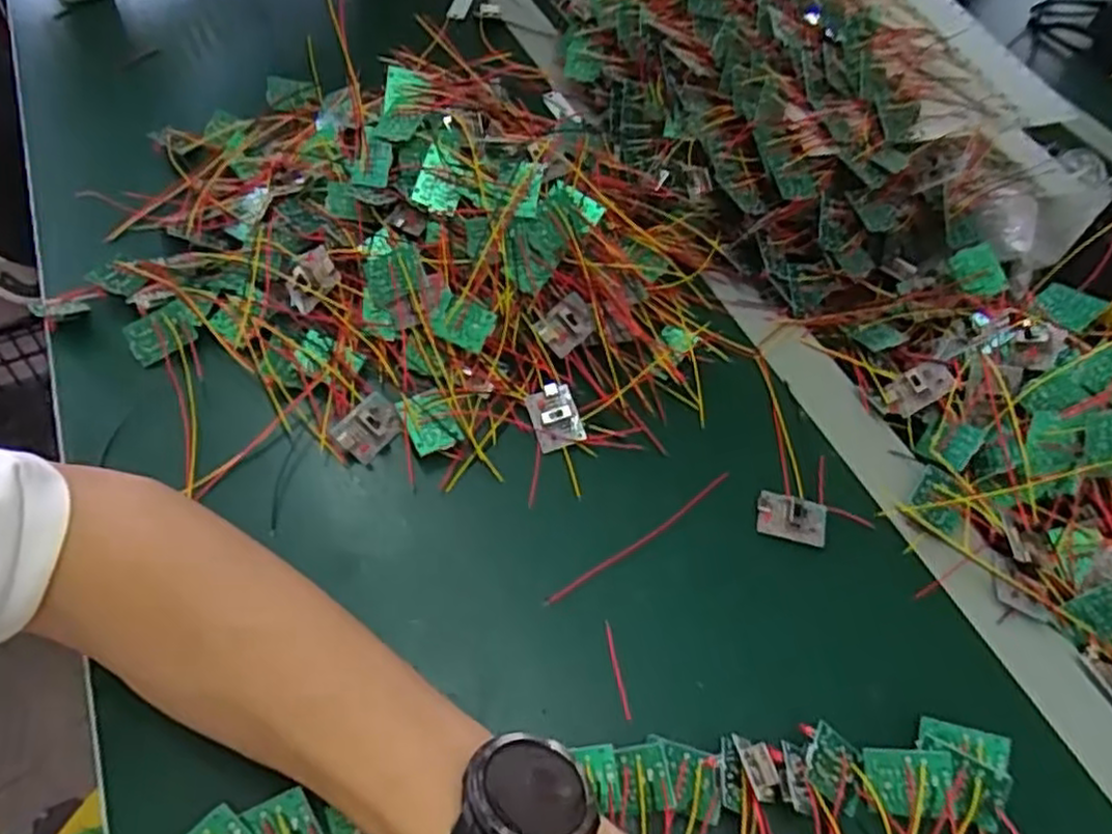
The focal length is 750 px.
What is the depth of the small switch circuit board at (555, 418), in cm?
42.1
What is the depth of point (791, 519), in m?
0.400
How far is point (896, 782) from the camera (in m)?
0.321
